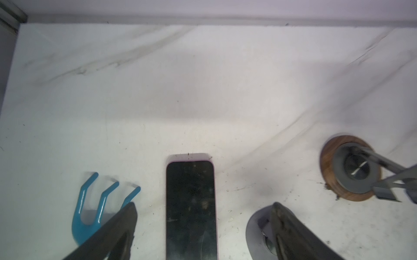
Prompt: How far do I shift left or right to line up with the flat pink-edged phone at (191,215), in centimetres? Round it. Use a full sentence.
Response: Compared with the fingertips, the flat pink-edged phone at (191,215) sits off to the side by 2 cm left.

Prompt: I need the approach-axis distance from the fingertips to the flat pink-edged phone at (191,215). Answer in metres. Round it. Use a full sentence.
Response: Measured along the approach axis, the fingertips are short of the flat pink-edged phone at (191,215) by 0.07 m.

